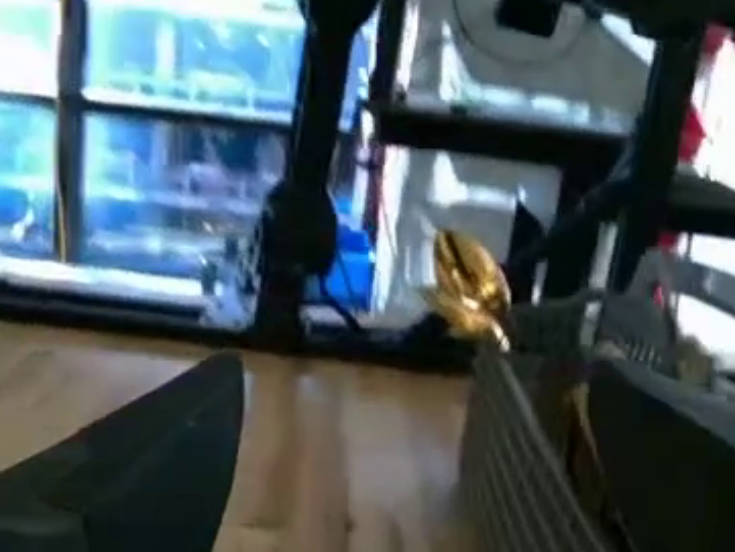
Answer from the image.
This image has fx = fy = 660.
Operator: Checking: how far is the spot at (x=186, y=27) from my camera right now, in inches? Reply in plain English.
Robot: In camera coordinates, the spot at (x=186, y=27) has a depth of 126.6 in.
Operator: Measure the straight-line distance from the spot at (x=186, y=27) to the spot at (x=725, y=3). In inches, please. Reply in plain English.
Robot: The actual distance between the spot at (x=186, y=27) and the spot at (x=725, y=3) is close to 132.7 in.
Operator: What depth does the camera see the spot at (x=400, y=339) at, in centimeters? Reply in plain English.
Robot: Measured from the camera, the spot at (x=400, y=339) is 73.7 cm away.
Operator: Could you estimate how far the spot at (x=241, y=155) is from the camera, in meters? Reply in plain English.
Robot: The camera is separated from the spot at (x=241, y=155) by 3.420 m.
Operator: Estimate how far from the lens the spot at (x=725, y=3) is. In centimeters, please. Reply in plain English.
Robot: The spot at (x=725, y=3) is at a depth of 20.7 cm.
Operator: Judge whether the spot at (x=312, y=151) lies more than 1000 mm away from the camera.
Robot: No
